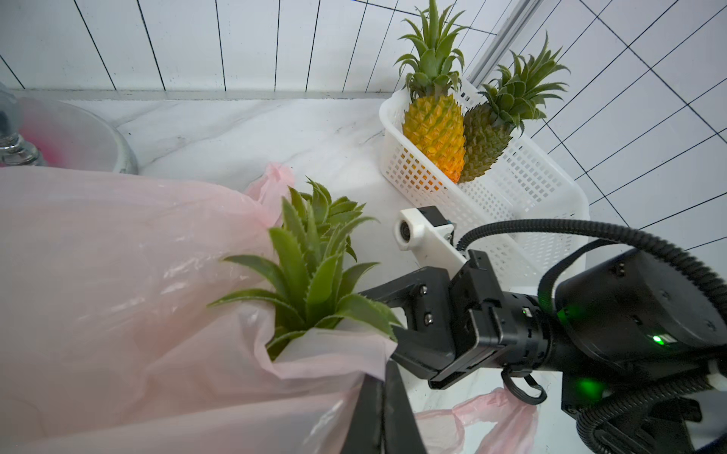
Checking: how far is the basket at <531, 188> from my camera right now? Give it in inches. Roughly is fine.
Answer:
20 in
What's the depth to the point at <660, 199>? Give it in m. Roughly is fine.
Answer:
0.46 m
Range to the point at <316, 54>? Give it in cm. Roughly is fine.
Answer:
44 cm
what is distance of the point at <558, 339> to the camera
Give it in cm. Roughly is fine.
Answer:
17 cm
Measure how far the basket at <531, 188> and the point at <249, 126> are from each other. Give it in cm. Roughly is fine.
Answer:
51 cm
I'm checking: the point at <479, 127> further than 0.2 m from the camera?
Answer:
Yes
